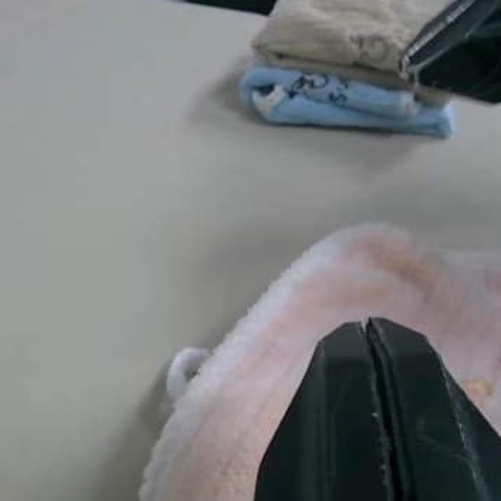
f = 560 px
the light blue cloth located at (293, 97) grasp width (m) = 0.034
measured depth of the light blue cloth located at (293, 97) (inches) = 17.0
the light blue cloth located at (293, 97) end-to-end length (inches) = 6.6
